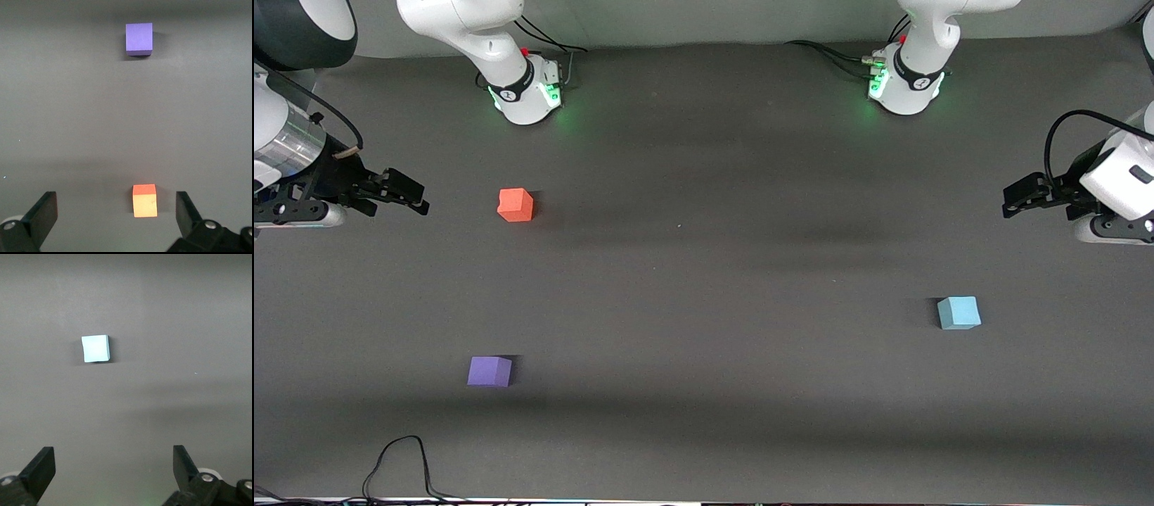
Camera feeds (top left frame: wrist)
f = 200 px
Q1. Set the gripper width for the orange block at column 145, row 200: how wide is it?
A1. about 0.063 m

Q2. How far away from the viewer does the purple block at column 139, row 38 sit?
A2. about 0.470 m

